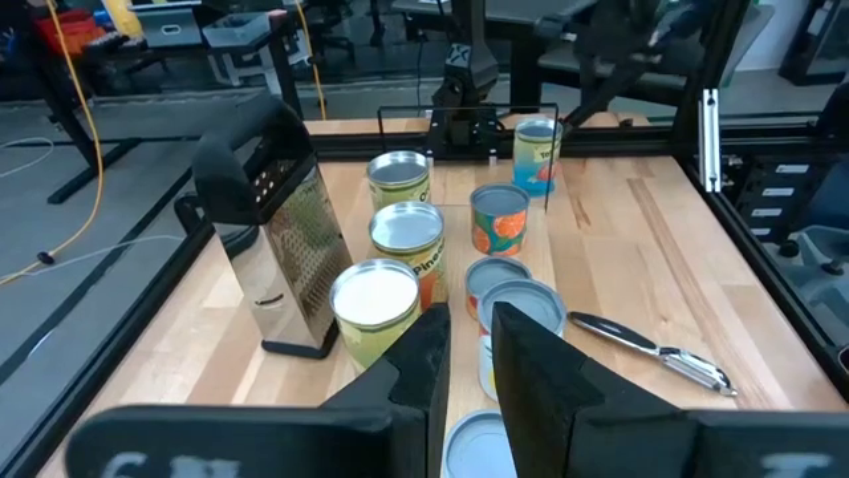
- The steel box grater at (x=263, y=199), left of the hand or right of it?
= left
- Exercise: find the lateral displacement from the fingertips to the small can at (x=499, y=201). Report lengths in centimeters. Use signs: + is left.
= -6.7
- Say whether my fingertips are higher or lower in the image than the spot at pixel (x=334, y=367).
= higher
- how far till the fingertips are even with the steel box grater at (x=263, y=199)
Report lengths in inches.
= 9.6
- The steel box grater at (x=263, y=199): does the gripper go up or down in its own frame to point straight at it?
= down
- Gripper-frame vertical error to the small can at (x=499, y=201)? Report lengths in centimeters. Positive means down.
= 6.2
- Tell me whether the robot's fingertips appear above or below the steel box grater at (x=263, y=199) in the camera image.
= below
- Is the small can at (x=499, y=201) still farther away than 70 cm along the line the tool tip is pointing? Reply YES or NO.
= NO
